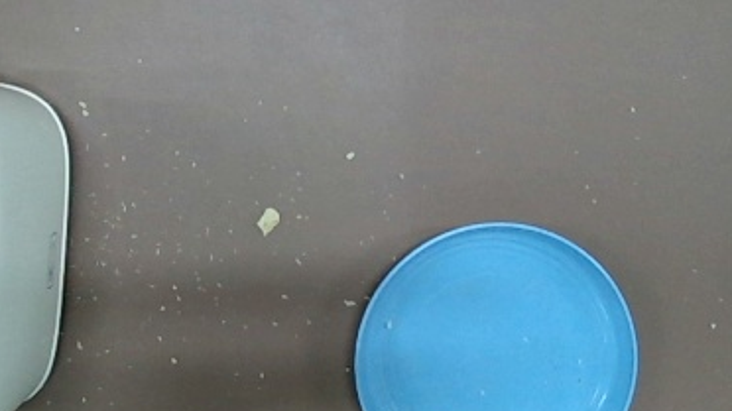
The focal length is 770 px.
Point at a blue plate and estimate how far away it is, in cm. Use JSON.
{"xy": [496, 335], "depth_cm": 54.7}
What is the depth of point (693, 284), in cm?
54.8
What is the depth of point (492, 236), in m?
0.537
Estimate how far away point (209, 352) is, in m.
0.556
